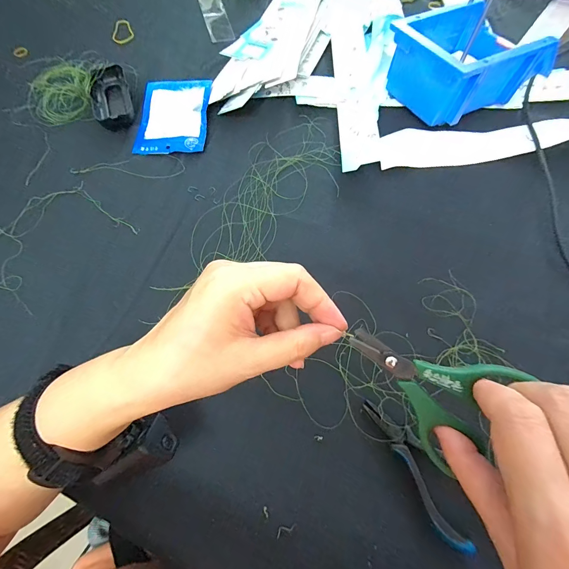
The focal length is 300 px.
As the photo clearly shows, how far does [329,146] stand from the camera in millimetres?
393

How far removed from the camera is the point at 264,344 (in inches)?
6.83

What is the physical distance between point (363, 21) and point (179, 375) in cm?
56.0

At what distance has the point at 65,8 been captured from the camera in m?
0.483

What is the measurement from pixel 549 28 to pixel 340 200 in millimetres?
473

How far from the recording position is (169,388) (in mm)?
166

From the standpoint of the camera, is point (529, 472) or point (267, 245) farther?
point (267, 245)

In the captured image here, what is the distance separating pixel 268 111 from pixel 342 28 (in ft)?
0.612

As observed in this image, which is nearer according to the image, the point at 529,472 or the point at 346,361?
the point at 529,472

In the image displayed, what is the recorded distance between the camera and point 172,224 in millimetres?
351

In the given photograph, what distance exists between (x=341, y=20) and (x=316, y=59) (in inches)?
2.96

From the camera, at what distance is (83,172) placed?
37.5cm

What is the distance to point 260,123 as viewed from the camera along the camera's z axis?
16.18 inches

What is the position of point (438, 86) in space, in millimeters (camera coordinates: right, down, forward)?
(178, -233, 359)

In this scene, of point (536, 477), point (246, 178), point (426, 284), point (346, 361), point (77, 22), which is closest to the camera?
point (536, 477)

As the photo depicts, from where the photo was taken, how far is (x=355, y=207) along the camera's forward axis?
0.372 metres

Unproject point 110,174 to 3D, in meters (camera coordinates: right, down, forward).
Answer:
(-0.226, -0.142, 0.368)

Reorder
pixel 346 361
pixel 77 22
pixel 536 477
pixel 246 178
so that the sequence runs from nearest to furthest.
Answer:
pixel 536 477 → pixel 346 361 → pixel 246 178 → pixel 77 22

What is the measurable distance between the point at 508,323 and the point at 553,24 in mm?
520

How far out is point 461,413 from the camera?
0.174 meters

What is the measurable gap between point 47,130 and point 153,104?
0.511 feet

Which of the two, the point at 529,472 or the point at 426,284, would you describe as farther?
the point at 426,284

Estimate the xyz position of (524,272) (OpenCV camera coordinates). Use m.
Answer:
(0.258, -0.014, 0.346)
